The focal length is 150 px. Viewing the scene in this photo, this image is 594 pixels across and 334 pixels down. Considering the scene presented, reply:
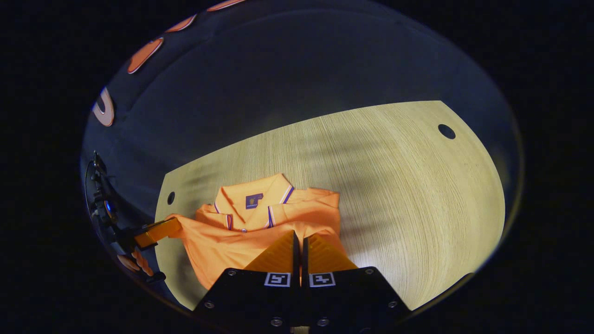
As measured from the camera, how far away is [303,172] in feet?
0.911

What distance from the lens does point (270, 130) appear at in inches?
14.84

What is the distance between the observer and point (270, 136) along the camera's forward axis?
1.202 ft

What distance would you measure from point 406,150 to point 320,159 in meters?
0.176

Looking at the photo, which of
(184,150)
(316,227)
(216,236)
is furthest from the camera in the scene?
(184,150)

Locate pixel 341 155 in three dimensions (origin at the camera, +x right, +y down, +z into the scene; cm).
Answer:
(8.4, -3.3, 27.4)

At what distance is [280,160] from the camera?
312 millimetres

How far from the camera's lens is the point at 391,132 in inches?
10.39

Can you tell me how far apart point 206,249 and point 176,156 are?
0.381 meters

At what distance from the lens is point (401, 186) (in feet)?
0.663

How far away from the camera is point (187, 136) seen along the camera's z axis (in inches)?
12.78

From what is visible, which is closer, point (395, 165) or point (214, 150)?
point (395, 165)

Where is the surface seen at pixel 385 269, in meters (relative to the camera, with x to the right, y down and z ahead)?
(0.123, 0.158, 0.137)

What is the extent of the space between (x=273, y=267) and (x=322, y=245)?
0.048 metres

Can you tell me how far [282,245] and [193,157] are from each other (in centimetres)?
48.2

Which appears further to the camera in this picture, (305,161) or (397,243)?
(305,161)

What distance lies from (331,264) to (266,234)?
0.141 metres

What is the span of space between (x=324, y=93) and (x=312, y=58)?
10.1 centimetres

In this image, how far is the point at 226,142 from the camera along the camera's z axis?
389mm

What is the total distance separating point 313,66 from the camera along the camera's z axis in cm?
20.5

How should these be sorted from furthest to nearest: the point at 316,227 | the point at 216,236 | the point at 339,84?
the point at 339,84
the point at 216,236
the point at 316,227

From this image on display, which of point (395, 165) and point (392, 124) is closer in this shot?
point (395, 165)

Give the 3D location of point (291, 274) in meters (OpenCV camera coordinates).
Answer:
(-0.004, 0.070, 0.069)
